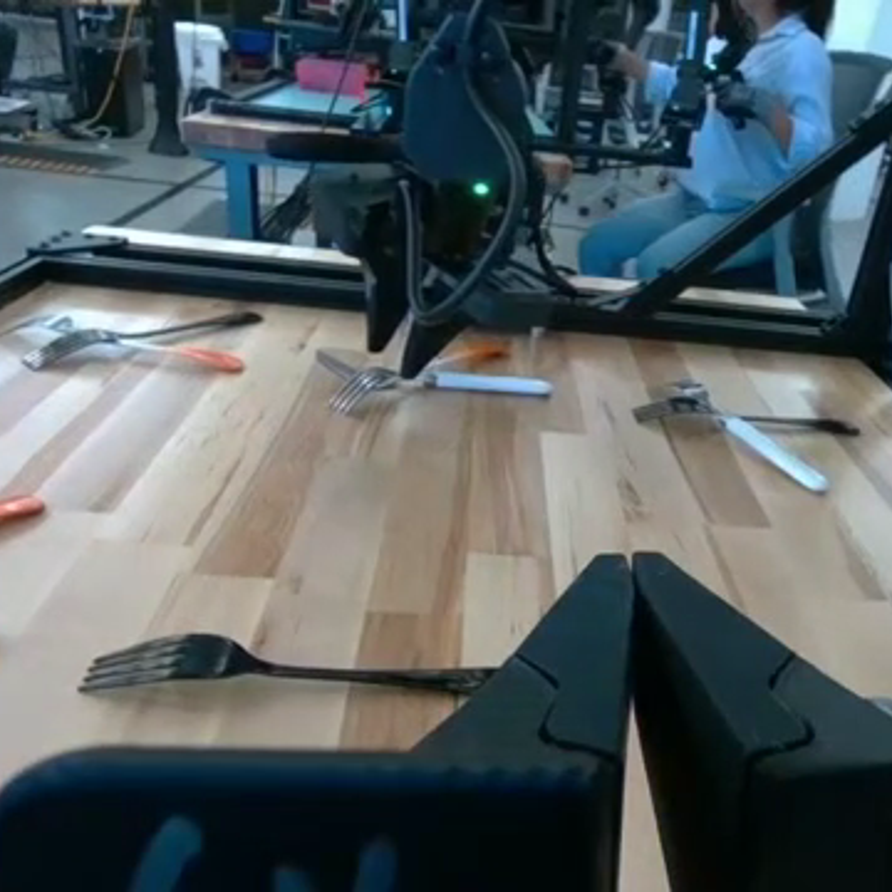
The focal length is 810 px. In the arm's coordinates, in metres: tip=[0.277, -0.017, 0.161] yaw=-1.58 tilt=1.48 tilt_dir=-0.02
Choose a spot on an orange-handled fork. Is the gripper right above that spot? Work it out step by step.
Orange-handled fork: at (21, 506)
Where the gripper would land: below the image
Error right in the image ≈ -0.259 m
Error up in the image ≈ 0.249 m
Image right, in the arm's axes = (cos(yaw), sin(yaw)) = (cos(-1.58), sin(-1.58)) = (-0.009, -1.000)
Image up, in the arm's axes = (-sin(yaw), cos(yaw)) = (1.000, -0.009)
Move = error right × image right + error up × image up = -0.259 × (-0.009, -1.000) + 0.249 × (1.000, -0.009) = (0.251, 0.257) m
Goal = tip + move = (0.277, -0.017) + (0.251, 0.257) = (0.528, 0.240) m
Distance to move = √(0.251² + 0.257²) = 0.359 m
Lined up (within 0.02 m)? 0.359 ≥ 0.02, so no
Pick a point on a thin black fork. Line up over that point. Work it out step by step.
Thin black fork: at (187, 657)
Where the gripper would land: below the image
Error right in the image ≈ -0.141 m
Error up in the image ≈ 0.159 m
Image right, in the arm's axes = (cos(yaw), sin(yaw)) = (cos(-1.58), sin(-1.58)) = (-0.009, -1.000)
Image up, in the arm's axes = (-sin(yaw), cos(yaw)) = (1.000, -0.009)
Move = error right × image right + error up × image up = -0.141 × (-0.009, -1.000) + 0.159 × (1.000, -0.009) = (0.160, 0.140) m
Goal = tip + move = (0.277, -0.017) + (0.160, 0.140) = (0.437, 0.123) m
Distance to move = √(0.160² + 0.140²) = 0.213 m
Lined up before the move (within 0.02 m)? 0.213 ≥ 0.02, so no
